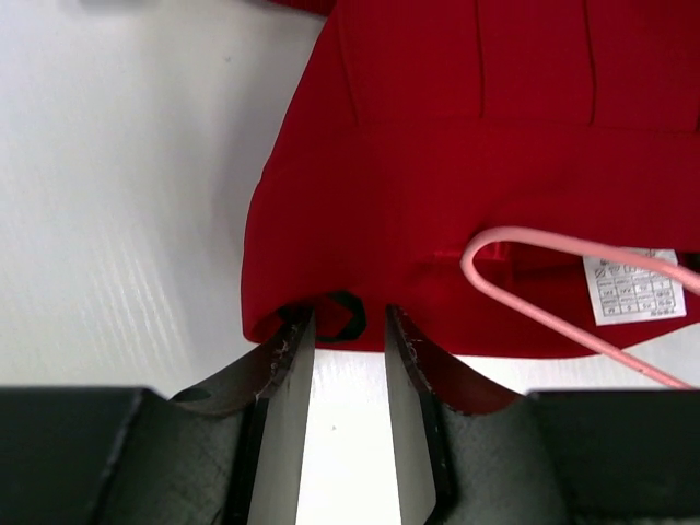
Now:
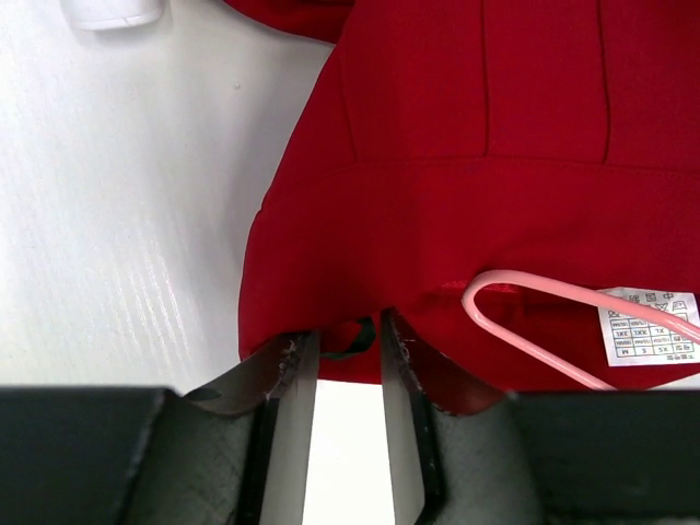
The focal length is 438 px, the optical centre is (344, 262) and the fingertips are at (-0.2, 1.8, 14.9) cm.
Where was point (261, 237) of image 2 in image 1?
[263, 207]
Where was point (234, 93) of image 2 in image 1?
[225, 65]
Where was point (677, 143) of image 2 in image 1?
[658, 101]
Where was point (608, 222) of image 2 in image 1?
[595, 179]
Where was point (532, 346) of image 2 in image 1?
[530, 306]
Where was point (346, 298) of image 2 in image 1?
[347, 260]
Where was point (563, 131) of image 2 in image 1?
[551, 91]
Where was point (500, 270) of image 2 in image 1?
[499, 227]
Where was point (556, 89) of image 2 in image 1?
[543, 50]
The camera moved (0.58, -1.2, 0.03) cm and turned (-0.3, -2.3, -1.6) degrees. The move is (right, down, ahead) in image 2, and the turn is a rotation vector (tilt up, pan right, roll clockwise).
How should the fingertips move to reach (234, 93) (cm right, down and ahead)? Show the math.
Same point in image 1: (225, 65)
Lens distortion: small
With the camera's turn undone = (225, 65) rotated by (0.3, 2.3, 1.6) degrees = (249, 61)
Parallax in y = 61 - 93 = -32 px
Pixels from centre = 61 - 262 = -201 px
Depth = (focal length * move down - pixels from centre * move ahead) / parallax = (438 * (-1.2) - (-201) * 0.03) / (-32) = (-525.6 - (-6.03)) / (-32) = -519.57 / (-32) = 16.2 cm
Right of the camera = (x - centre x) * depth / focal length = (234 - 344) * 16.2 / 438 = -4.1 cm
Down from the camera = (y - centre y) * depth / focal length = (93 - 262) * 16.2 / 438 = -6.3 cm
From the fingertips = (right, down, depth) - fingertips = (-4.1, -6.3, 16.2) - (-0.2, 1.8, 14.9) = (-3.9, -8.1, 1.3) cm
Between the fingers? no
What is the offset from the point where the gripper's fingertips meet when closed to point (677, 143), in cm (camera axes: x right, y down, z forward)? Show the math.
Same point in image 1: (658, 101)
Lens distortion: small
With the camera's turn undone = (658, 101) rotated by (0.3, 2.3, 1.6) degrees = (691, 103)
Parallax in y = 103 - 143 = -40 px
Pixels from centre = 103 - 262 = -159 px
Depth = (focal length * move down - pixels from centre * move ahead) / parallax = (438 * (-1.2) - (-159) * 0.03) / (-40) = (-525.6 - (-4.77)) / (-40) = -520.83 / (-40) = 13.0 cm
Right of the camera ≈ 10.2 cm
Down from the camera ≈ -3.6 cm
From the fingertips = (right, down, depth) - fingertips = (10.2, -3.6, 13.0) - (-0.2, 1.8, 14.9) = (10.4, -5.4, -1.9) cm
Between the fingers? no
